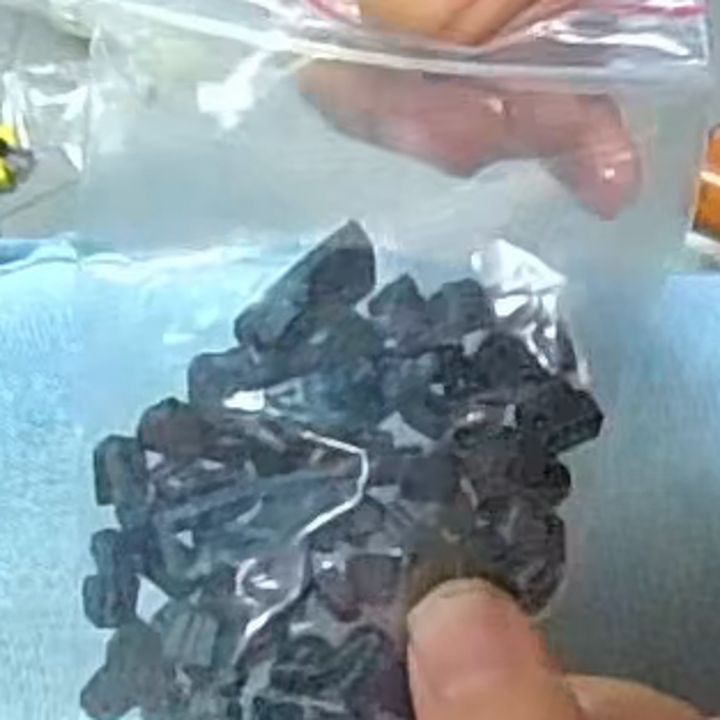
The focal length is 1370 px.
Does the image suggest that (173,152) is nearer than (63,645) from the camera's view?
No

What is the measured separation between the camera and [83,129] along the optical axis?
836 millimetres

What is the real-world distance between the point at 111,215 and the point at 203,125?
8.0 cm

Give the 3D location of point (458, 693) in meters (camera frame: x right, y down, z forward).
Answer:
(0.012, 0.039, 0.161)

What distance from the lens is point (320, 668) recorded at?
6.57 inches

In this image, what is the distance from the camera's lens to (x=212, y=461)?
0.562ft

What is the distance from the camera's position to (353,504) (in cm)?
17.2

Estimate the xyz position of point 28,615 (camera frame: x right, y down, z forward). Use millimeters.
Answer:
(-51, 40, 212)

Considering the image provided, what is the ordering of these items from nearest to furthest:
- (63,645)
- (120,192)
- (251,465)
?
1. (251,465)
2. (63,645)
3. (120,192)

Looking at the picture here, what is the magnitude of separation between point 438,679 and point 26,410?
0.088m

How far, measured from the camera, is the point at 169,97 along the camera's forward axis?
2.779ft

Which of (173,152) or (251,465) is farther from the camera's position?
(173,152)

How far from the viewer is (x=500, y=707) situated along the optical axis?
0.160m

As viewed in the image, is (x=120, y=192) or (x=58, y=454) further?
(x=120, y=192)

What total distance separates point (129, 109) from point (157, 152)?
0.102 ft

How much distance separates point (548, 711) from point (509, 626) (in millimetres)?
11

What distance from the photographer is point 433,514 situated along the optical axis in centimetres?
17.4

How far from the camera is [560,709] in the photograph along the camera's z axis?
0.160m

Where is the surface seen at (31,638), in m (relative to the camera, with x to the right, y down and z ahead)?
(-0.051, 0.043, 0.213)

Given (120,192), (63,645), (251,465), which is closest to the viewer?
(251,465)

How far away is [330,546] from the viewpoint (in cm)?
17.0

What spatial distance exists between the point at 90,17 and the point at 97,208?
0.390ft
